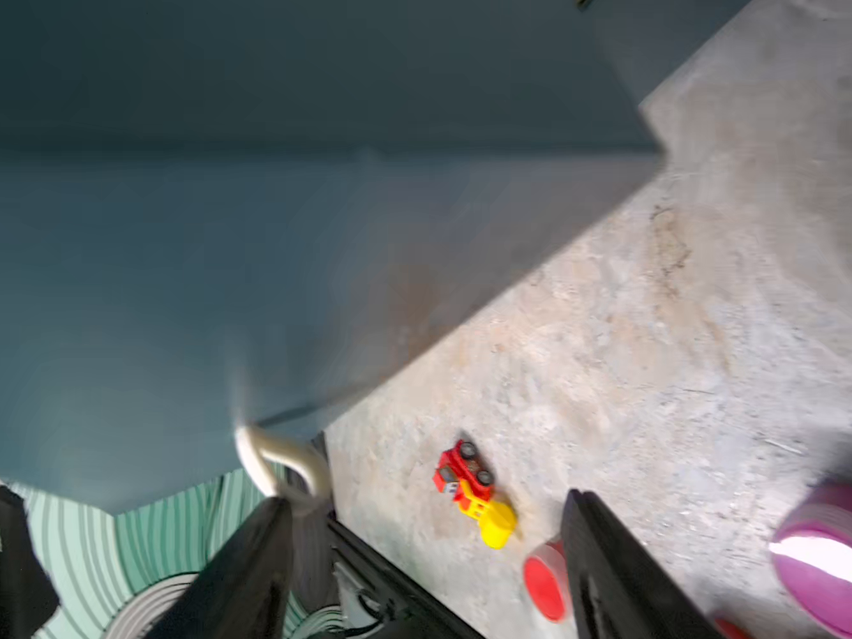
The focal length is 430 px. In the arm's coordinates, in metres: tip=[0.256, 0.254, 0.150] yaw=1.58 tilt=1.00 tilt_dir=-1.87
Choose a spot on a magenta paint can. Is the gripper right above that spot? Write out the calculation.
Magenta paint can: at (849, 546)
Where the gripper would land: (718, 367)
Gap right in the picture ≈ 0.049 m
Gap up in the picture ≈ -0.033 m
Picture right, in the arm's axes = (cos(yaw), sin(yaw)) = (cos(1.58), sin(1.58)) = (-0.009, 1.000)
Picture up, in the arm's axes = (-sin(yaw), cos(yaw)) = (-1.000, -0.009)
Move = gap right × picture right + gap up × picture up = 0.049 × (-0.009, 1.000) + (-0.033) × (-1.000, -0.009) = (0.033, 0.049) m
Target = tip + move = (0.256, 0.254) + (0.033, 0.049) = (0.289, 0.303) m
Length of the move = √(0.033² + 0.049²) = 0.059 m
Lined up (within 0.02 m)? 0.059 ≥ 0.02, so no
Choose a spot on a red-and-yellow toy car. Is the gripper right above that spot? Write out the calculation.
Red-and-yellow toy car: at (461, 477)
Where the gripper would land: (718, 367)
Gap right in the picture ≈ -0.142 m
Gap up in the picture ≈ -0.128 m
Picture right, in the arm's axes = (cos(yaw), sin(yaw)) = (cos(1.58), sin(1.58)) = (-0.009, 1.000)
Picture up, in the arm's axes = (-sin(yaw), cos(yaw)) = (-1.000, -0.009)
Move = gap right × picture right + gap up × picture up = -0.142 × (-0.009, 1.000) + (-0.128) × (-1.000, -0.009) = (0.129, -0.141) m
Target = tip + move = (0.256, 0.254) + (0.129, -0.141) = (0.385, 0.113) m
Length of the move = √(0.129² + (-0.141)²) = 0.191 m
Lined up (within 0.02 m)? 0.191 ≥ 0.02, so no
